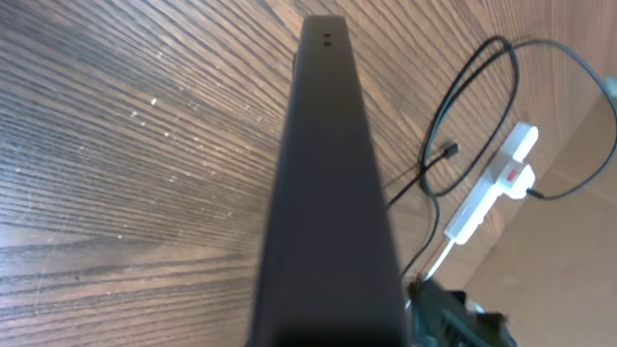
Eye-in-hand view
Tell me the distance between the camera and point (491,265). Give it in inches. 34.9 inches
Tell me the distance between the camera and point (581,176). Give it in inches. 32.8 inches
Tell me the distance between the camera and point (185,299). Give it in inches. 10.6 inches
Tell me the distance between the camera and point (397,158). Give it in inches. 14.2 inches
Tell me the distance between the camera and point (247,75). Give it in inches. 8.2 inches
Tell me the distance between the camera and point (34,251). Give it in inches. 7.2 inches
Say the depth of point (186,56). Give it in inches. 7.1 inches
So how far is point (185,299) from point (34,251)? Give it in inches. 4.3 inches
